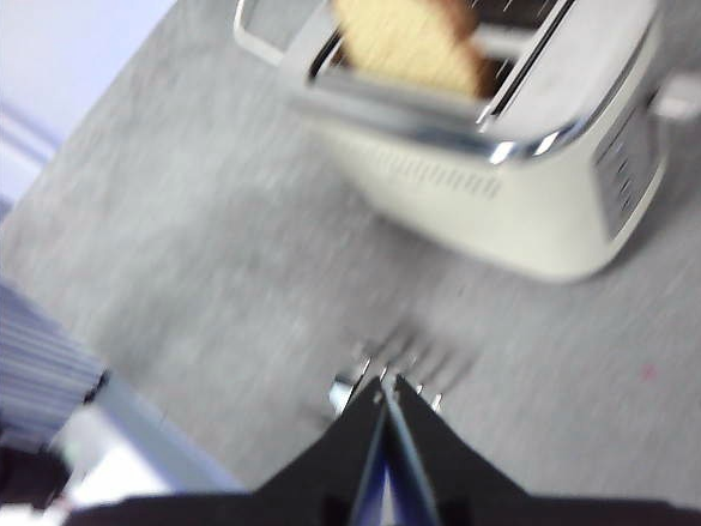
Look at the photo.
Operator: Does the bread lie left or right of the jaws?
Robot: Right.
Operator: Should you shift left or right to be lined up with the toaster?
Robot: Right.
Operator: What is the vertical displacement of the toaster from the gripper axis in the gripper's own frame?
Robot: Up by 2cm.
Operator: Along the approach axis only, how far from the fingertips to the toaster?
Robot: 19cm.
